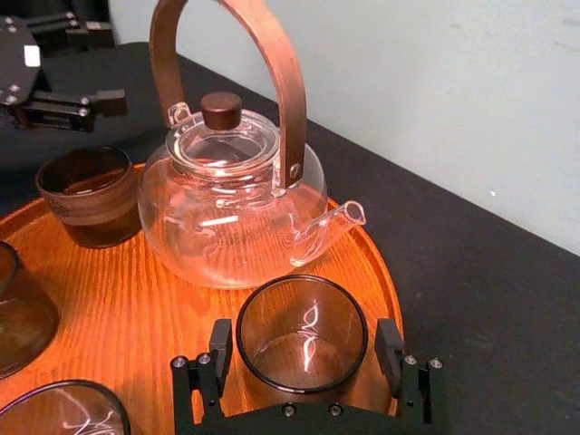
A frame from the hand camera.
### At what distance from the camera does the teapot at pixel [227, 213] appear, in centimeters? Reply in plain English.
From where the picture was taken, the teapot at pixel [227, 213] is about 22.7 centimeters away.

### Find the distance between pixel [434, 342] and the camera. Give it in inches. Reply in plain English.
Measured from the camera, pixel [434, 342] is 9.5 inches away.

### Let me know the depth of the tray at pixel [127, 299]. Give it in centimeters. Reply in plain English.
Relative to the camera, the tray at pixel [127, 299] sits at a depth of 26.0 centimeters.

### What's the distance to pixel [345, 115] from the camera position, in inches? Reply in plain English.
In camera coordinates, pixel [345, 115] has a depth of 17.3 inches.

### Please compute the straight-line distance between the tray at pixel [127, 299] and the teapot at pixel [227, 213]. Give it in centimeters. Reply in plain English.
The 3D distance between the tray at pixel [127, 299] and the teapot at pixel [227, 213] comes to 10.6 centimeters.

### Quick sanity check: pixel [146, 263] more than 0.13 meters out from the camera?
Yes.

